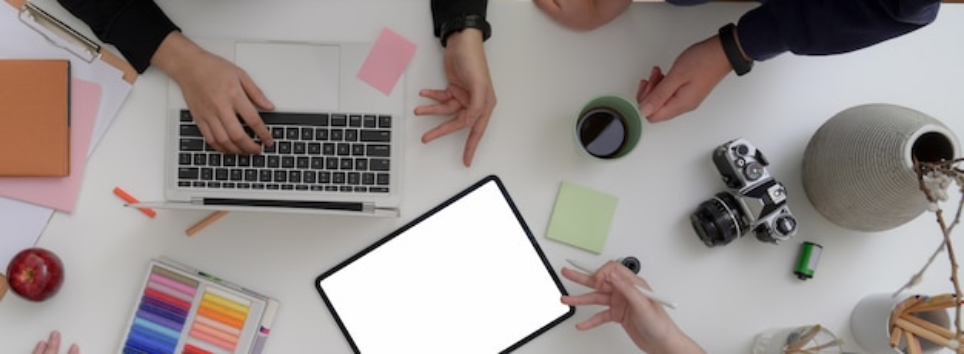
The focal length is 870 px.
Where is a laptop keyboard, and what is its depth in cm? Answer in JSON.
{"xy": [294, 156], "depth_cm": 109.0}
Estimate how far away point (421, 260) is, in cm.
113.7
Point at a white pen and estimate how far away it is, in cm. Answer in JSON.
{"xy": [638, 287], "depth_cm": 108.5}
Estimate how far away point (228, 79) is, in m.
1.08
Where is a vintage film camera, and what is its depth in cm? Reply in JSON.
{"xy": [744, 199], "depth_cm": 110.4}
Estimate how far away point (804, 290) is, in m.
1.16
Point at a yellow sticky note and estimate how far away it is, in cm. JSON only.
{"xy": [582, 217], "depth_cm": 114.7}
